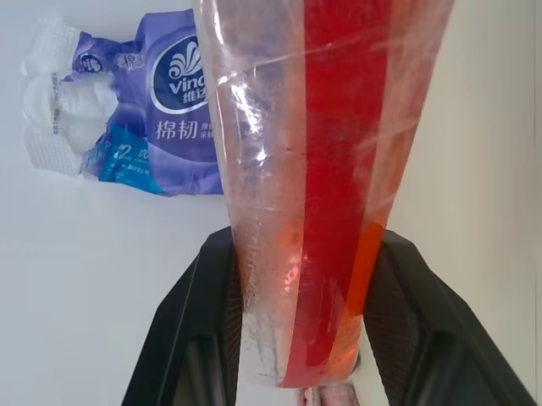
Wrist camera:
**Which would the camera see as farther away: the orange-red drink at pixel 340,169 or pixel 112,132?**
pixel 112,132

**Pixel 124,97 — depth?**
17.3 in

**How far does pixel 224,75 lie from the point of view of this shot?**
2.5 in

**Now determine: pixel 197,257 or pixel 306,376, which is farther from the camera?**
pixel 306,376

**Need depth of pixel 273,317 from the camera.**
3.3 in

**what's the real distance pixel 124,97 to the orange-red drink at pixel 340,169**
17.8 in

